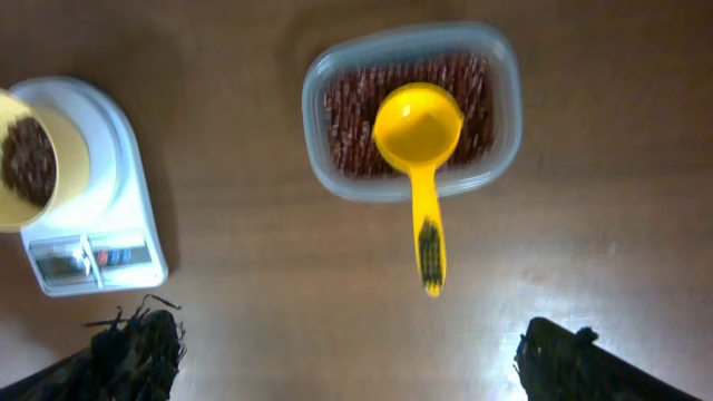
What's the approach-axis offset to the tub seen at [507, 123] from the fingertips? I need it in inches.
7.7 in

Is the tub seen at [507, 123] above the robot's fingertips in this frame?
yes

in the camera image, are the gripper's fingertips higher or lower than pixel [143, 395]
higher

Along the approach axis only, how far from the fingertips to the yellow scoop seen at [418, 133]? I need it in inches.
8.3 in

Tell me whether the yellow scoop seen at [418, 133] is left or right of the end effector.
right

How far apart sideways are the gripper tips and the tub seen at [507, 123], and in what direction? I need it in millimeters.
113 mm right

